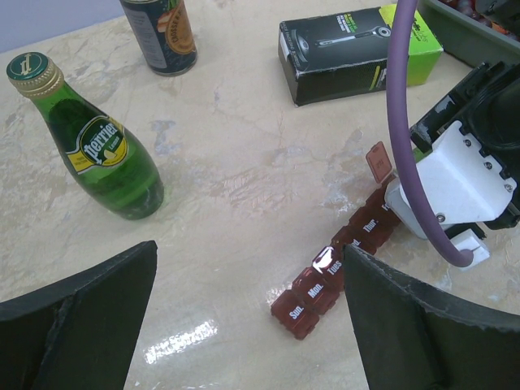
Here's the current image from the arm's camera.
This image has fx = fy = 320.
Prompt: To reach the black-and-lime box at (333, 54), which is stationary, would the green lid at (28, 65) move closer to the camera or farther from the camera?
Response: farther

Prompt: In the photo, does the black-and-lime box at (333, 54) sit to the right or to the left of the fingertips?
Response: right

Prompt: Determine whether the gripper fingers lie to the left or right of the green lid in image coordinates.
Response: right

